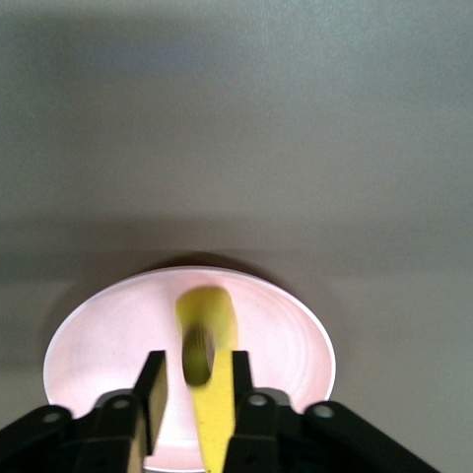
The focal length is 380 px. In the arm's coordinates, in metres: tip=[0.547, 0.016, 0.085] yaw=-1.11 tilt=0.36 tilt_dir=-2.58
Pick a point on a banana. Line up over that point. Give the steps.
Banana: pixel (208, 334)
Where the gripper would land: (199, 361)
Gap right in the picture ≈ 0.004 m
Gap up in the picture ≈ -0.001 m
Picture right, in the arm's axes = (cos(yaw), sin(yaw)) = (cos(-1.11), sin(-1.11)) = (0.445, -0.896)
Picture up, in the arm's axes = (-sin(yaw), cos(yaw)) = (0.896, 0.445)
Move = gap right * picture right + gap up * picture up = 0.004 * (0.445, -0.896) + (-0.001) * (0.896, 0.445) = (0.001, -0.004) m
New position = tip + move = (0.547, 0.016) + (0.001, -0.004) = (0.548, 0.012) m
Distance to move = sqrt(0.001^2 + (-0.004)^2) = 0.004 m
Lined up before the move (within 0.02 m)? 0.004 < 0.02, so yes
